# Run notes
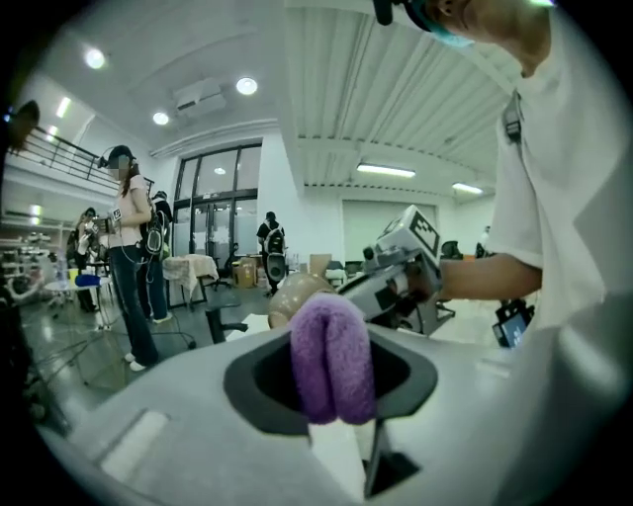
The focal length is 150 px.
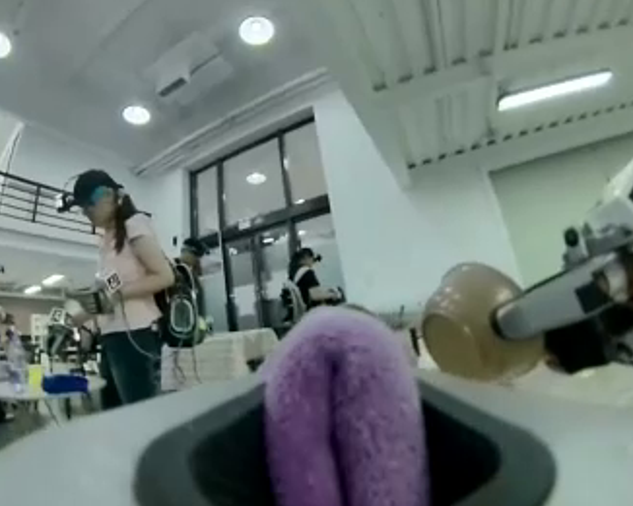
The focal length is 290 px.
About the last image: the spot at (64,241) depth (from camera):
4.5m
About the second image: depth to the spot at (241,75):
5.0m
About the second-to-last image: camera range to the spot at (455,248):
1.7m
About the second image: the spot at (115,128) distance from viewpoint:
5.6m
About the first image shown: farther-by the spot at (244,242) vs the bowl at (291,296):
4.0m
